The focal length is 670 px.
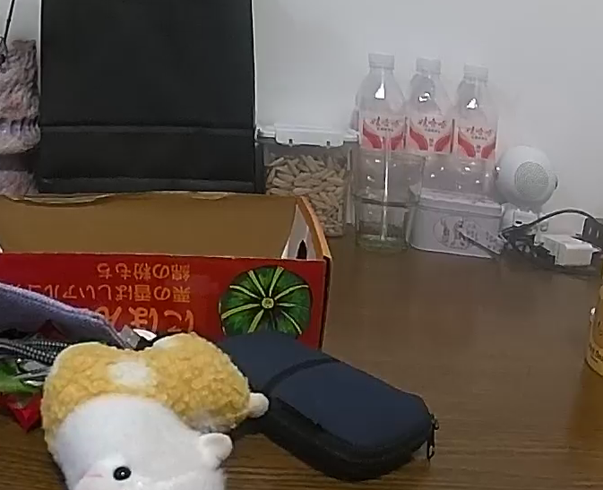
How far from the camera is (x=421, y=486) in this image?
1.031ft

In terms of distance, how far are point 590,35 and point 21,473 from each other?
0.892m

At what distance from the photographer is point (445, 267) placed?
71.5 centimetres

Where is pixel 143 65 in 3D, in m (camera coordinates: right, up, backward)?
(-0.173, 0.213, -0.746)

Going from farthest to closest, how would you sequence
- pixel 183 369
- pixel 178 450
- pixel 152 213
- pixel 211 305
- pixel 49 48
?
pixel 49 48 > pixel 152 213 > pixel 211 305 > pixel 183 369 > pixel 178 450

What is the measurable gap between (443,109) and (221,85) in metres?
0.291

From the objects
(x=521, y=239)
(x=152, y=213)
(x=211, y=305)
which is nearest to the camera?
(x=211, y=305)

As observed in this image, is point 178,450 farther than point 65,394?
No

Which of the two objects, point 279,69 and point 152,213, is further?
point 279,69

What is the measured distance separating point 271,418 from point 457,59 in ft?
2.186

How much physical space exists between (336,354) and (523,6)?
0.628m

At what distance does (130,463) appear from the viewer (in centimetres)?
23.6

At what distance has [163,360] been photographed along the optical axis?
0.996 ft

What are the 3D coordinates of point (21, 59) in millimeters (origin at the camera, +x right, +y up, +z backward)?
(-326, 240, -749)

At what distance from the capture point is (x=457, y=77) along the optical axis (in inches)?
34.08

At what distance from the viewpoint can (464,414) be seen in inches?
15.44

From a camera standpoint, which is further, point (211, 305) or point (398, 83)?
point (398, 83)

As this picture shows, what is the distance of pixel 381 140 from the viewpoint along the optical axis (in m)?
0.817

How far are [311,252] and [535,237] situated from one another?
17.02 inches

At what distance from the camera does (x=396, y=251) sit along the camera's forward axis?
75.9 cm

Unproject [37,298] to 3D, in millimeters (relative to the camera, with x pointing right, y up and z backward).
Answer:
(-139, -26, -332)

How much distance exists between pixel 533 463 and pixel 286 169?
50.4 centimetres

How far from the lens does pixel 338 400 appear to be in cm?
33.2
